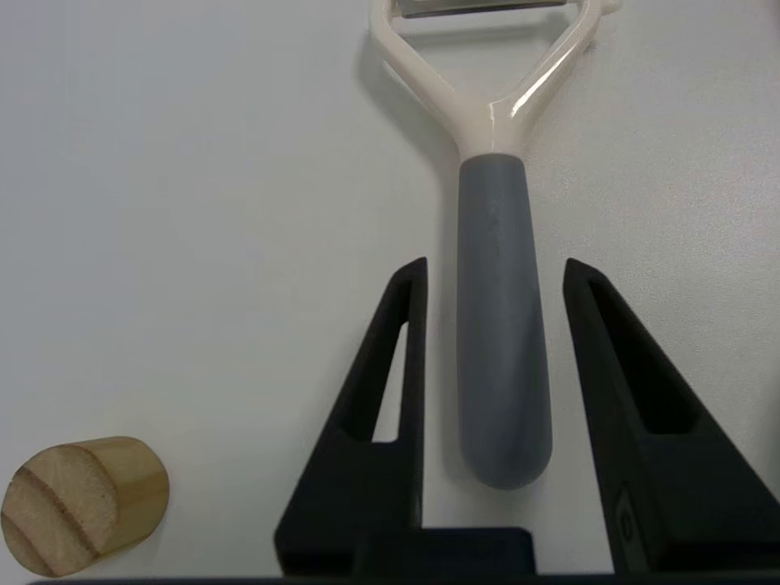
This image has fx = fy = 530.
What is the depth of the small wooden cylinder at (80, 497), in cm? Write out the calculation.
Real size ≈ 3.2 cm
Endpoints: (57, 445), (108, 557)
Apparent size = √((108 - 57)² + (557 - 445)²) = 123 px
Distance = focal length × real size / apparent size = 530 × 3.2 / 123 = 13.8 cm
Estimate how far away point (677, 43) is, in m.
0.159
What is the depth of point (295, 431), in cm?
15.2
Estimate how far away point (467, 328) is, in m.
0.129
